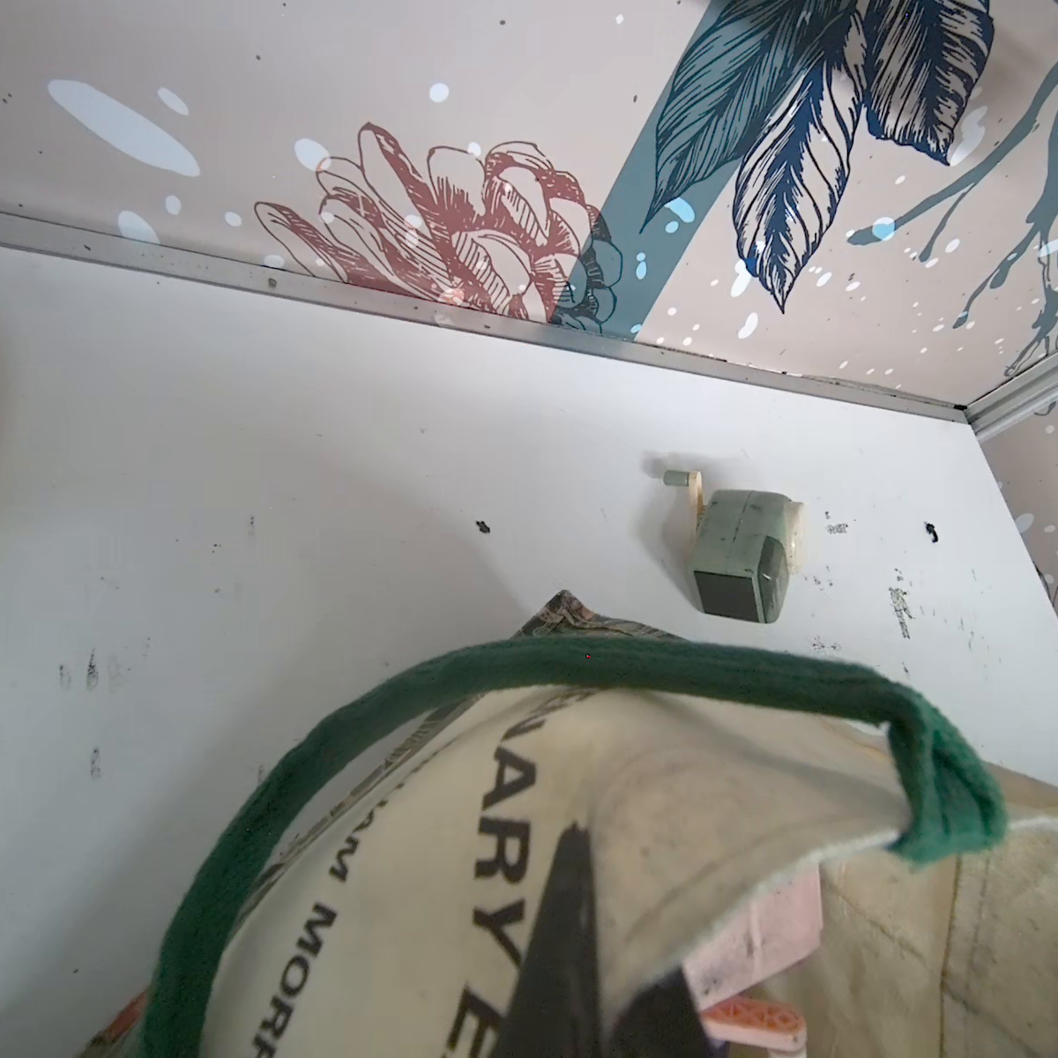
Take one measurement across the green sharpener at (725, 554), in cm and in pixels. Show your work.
Physical span ~ 8.3 cm
Opposite edges: (715, 614), (737, 490)
Span in the image = sqrt((737 - 715)**2 + (614 - 490)**2) = 126 px
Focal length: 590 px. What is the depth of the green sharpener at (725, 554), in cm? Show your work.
Distance from the camera = focal length * physical span / span in the image = 590 * 8.3 / 126 = 38.9 cm
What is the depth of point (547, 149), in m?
0.383
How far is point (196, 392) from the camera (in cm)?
33.0
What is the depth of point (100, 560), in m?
0.279
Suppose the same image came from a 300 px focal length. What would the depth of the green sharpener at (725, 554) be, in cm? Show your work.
Distance from the camera = focal length * physical span / span in the image = 300 * 8.3 / 126 = 19.8 cm
